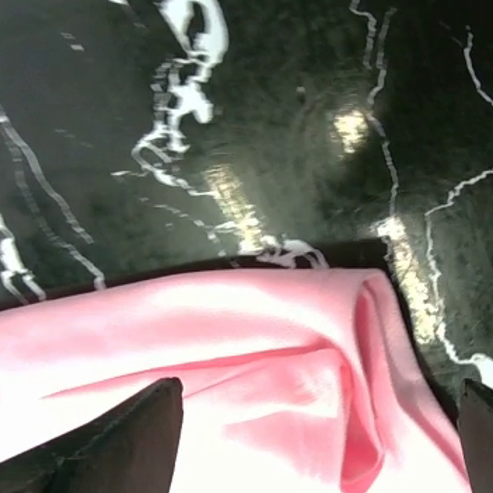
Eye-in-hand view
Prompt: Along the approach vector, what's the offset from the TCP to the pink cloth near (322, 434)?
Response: ~1.6 cm

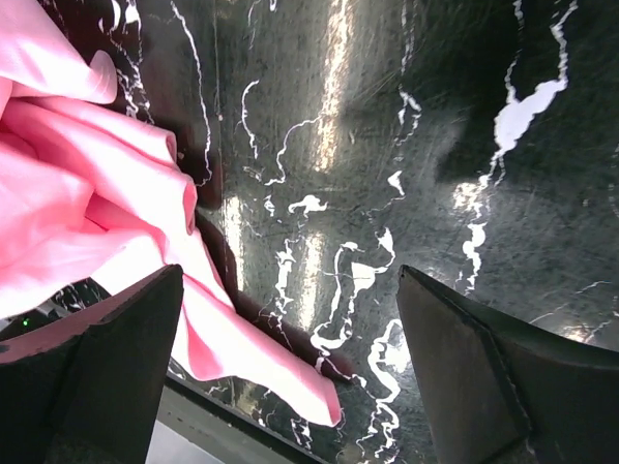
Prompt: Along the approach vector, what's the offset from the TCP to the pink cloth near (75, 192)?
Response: ~8.0 cm

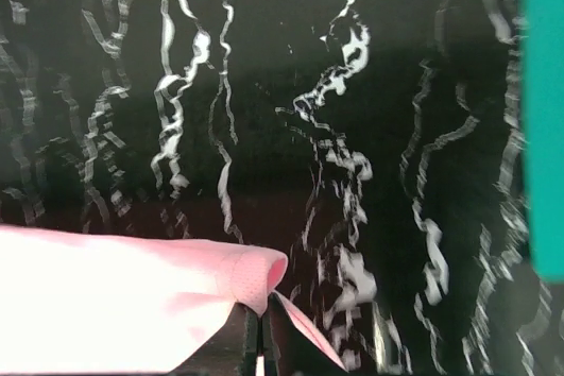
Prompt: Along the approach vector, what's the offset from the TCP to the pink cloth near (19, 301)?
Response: ~10.7 cm

